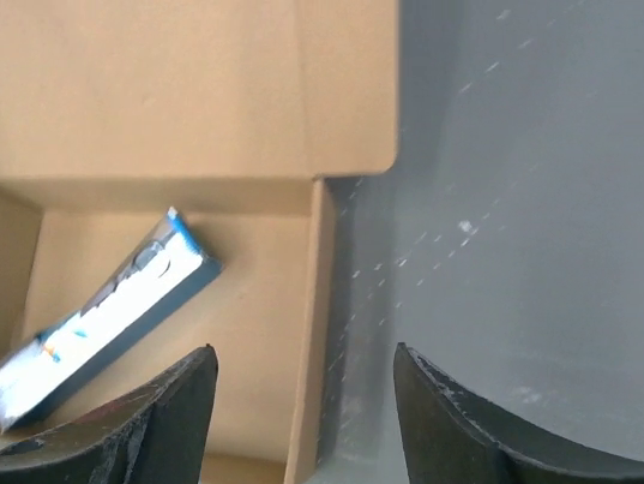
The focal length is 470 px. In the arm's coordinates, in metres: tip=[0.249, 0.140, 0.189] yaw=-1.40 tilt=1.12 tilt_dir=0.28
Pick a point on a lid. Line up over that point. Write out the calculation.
Lid: at (205, 89)
Spot straight below the gripper: (368, 382)
Gap right in the image ≈ -0.076 m
Gap up in the image ≈ 0.159 m
Image right, in the arm's axes = (cos(yaw), sin(yaw)) = (cos(-1.40), sin(-1.40)) = (0.170, -0.985)
Image up, in the arm's axes = (-sin(yaw), cos(yaw)) = (0.985, 0.170)
Move = gap right · image right + gap up · image up = -0.076 · (0.170, -0.985) + 0.159 · (0.985, 0.170) = (0.144, 0.102) m
Goal = tip + move = (0.249, 0.140) + (0.144, 0.102) = (0.393, 0.242) m
Distance to move = √(0.144² + 0.102²) = 0.176 m
Lined up before the move (within 0.02 m)? 0.176 ≥ 0.02, so no
